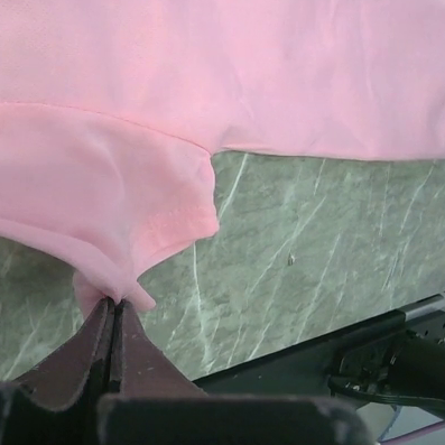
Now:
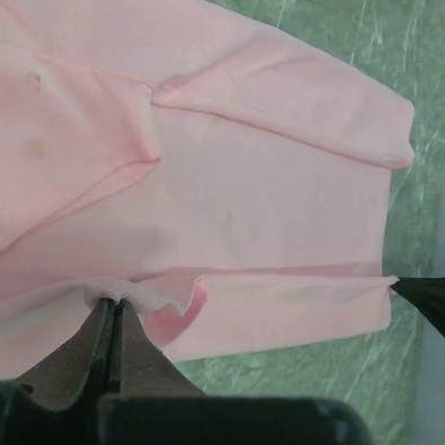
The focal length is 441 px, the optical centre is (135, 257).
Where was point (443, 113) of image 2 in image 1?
out of view
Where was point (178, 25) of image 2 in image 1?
out of view
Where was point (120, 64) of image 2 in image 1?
out of view
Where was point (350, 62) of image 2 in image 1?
out of view
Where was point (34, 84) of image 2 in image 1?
out of view
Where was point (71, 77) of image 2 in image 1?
out of view
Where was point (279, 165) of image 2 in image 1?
out of view
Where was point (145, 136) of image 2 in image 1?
out of view
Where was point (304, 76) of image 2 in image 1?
out of view
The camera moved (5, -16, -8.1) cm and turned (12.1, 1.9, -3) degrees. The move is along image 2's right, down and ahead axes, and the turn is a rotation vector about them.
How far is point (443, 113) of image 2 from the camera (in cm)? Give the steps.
In image 1: out of view, so can't triangulate
Estimated depth ≈ 58.6 cm
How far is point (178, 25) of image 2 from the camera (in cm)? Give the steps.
In image 1: out of view, so can't triangulate
Estimated depth ≈ 33.0 cm
